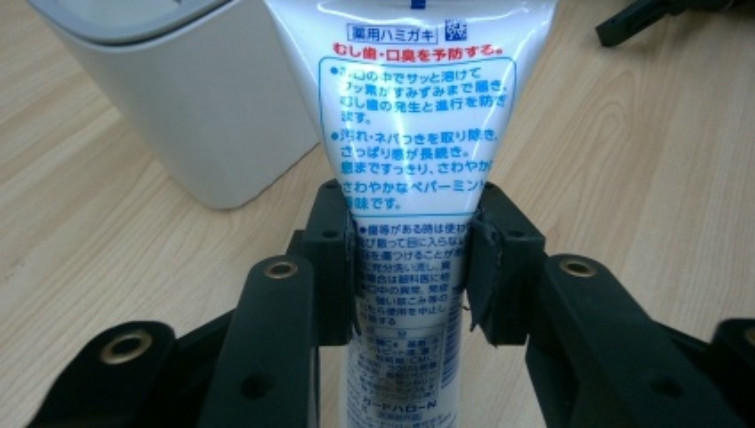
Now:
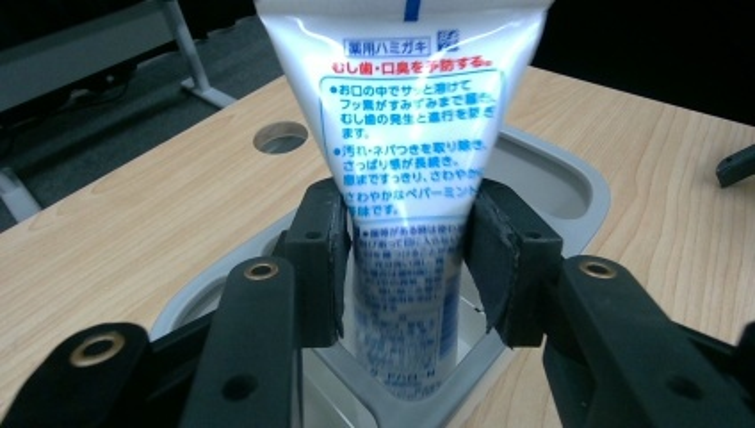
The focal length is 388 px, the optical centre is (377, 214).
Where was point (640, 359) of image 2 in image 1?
on the gripper
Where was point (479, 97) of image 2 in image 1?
moved
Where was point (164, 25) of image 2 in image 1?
out of view
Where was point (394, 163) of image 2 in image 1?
moved
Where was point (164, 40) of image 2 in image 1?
out of view
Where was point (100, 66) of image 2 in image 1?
out of view
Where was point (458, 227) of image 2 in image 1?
moved
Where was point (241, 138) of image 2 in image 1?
out of view
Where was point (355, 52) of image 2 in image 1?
moved
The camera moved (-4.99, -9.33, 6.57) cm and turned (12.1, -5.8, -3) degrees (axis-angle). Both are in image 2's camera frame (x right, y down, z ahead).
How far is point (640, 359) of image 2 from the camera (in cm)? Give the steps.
Match in image 1: it moves with the camera, so can't triangulate
Depth ≈ 5.3 cm
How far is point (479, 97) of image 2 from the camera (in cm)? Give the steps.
Match in image 1: it moved, so can't triangulate
Depth ≈ 8.8 cm
